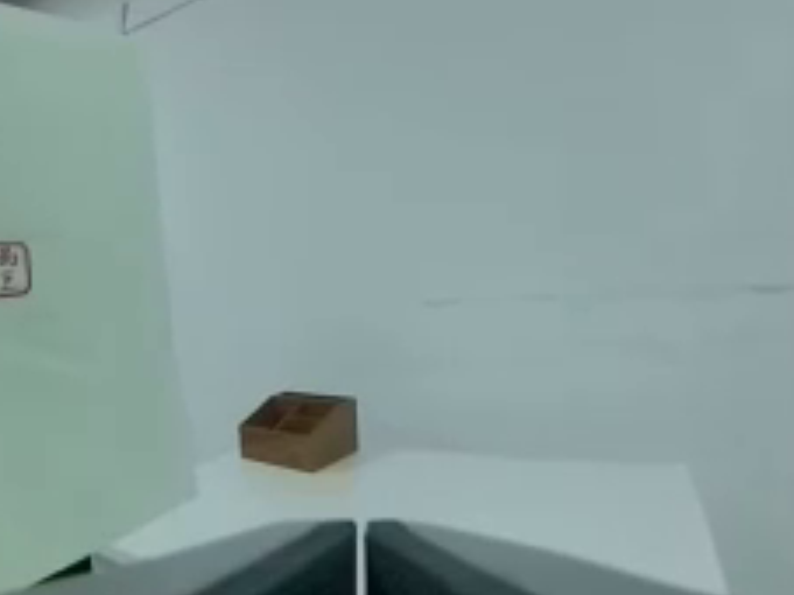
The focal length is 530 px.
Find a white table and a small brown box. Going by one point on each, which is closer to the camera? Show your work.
White table: pixel (480, 502), depth ≈ 80.3 cm
Small brown box: pixel (295, 432), depth ≈ 103.7 cm
Compare the depths: 80.3 < 103.7
Closer to the camera: white table
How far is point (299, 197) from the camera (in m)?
1.492
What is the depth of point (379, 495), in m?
0.869
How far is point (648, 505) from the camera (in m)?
0.708
